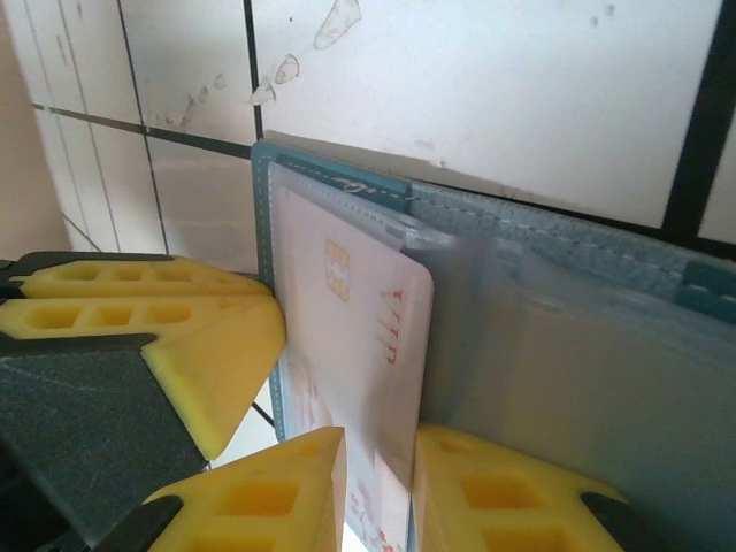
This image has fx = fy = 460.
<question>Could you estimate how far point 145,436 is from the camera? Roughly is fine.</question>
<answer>Maybe 0.10 metres.</answer>
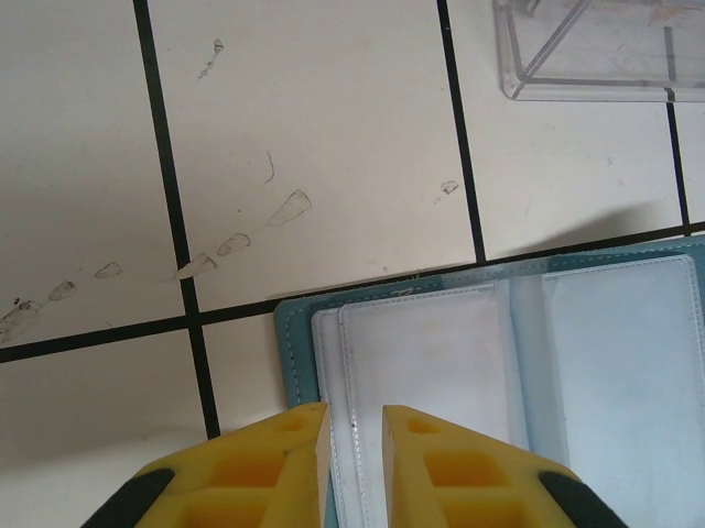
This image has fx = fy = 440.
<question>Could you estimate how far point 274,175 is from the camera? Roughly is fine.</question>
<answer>Maybe 0.14 metres.</answer>
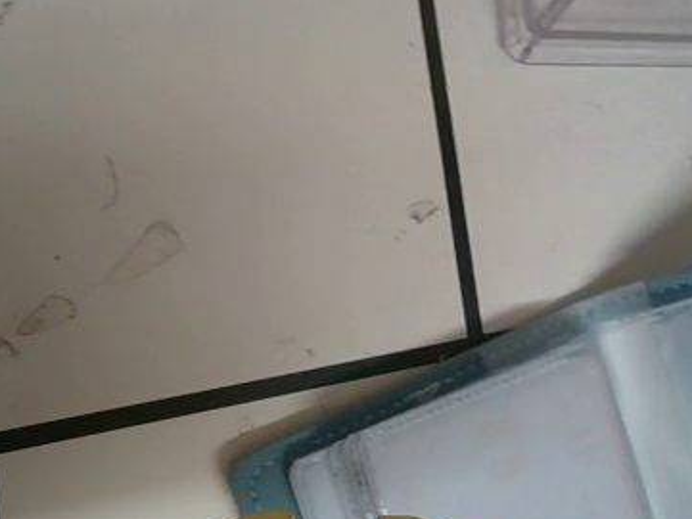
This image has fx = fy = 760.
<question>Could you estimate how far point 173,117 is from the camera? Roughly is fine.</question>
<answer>Maybe 0.14 metres.</answer>
